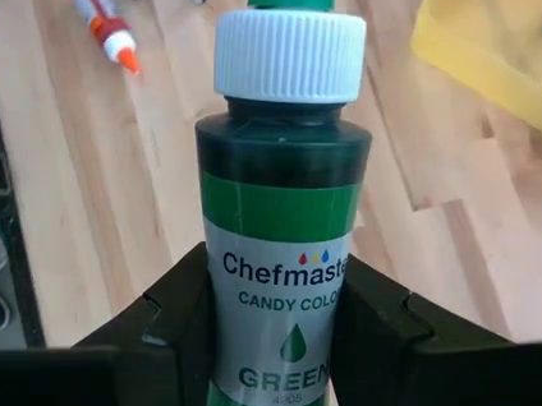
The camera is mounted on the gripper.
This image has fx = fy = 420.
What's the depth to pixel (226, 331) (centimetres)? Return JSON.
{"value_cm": 8.1}
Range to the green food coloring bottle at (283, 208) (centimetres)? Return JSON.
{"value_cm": 7.0}
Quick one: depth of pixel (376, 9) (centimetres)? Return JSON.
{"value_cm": 39.6}
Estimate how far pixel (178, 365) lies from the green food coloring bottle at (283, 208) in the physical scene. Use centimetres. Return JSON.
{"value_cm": 2.9}
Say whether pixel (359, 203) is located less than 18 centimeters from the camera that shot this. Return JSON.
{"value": false}
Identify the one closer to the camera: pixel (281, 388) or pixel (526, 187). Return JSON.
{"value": "pixel (281, 388)"}
